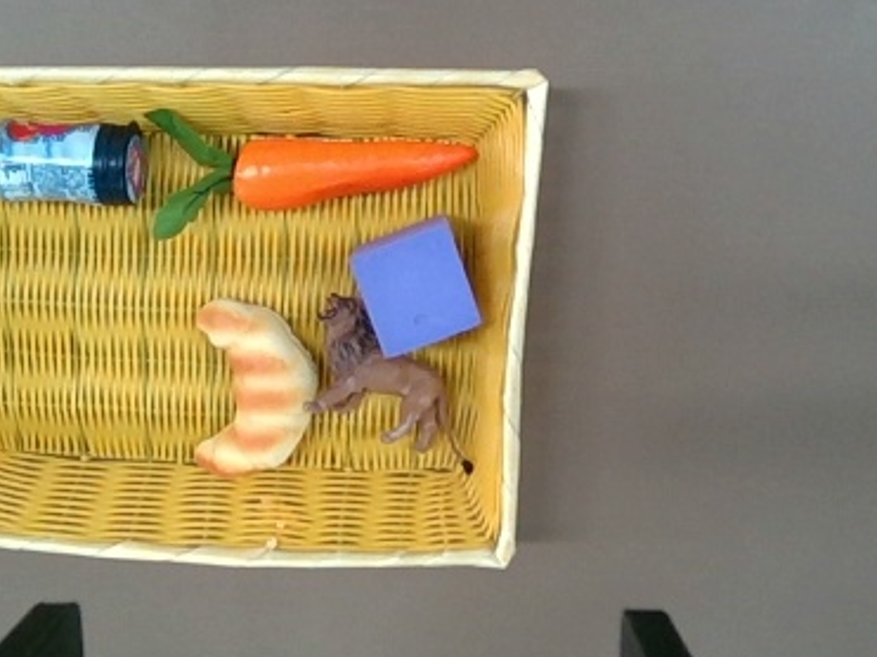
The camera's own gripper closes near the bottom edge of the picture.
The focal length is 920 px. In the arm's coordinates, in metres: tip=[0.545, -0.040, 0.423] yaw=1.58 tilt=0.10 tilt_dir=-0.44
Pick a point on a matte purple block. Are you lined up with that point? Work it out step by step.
Matte purple block: at (412, 282)
Spot straight below the gripper: (423, 274)
Offset right in the image ≈ -0.006 m
Offset up in the image ≈ -0.004 m
Image right, in the arm's axes = (cos(yaw), sin(yaw)) = (cos(1.58), sin(1.58)) = (-0.009, 1.000)
Image up, in the arm's axes = (-sin(yaw), cos(yaw)) = (-1.000, -0.009)
Move = offset right × image right + offset up × image up = -0.006 × (-0.009, 1.000) + (-0.004) × (-1.000, -0.009) = (0.004, -0.006) m
New position = tip + move = (0.545, -0.040) + (0.004, -0.006) = (0.549, -0.046) m
Distance to move = √(0.004² + (-0.006)²) = 0.007 m
Lined up (within 0.02 m)? 0.007 < 0.02, so yes
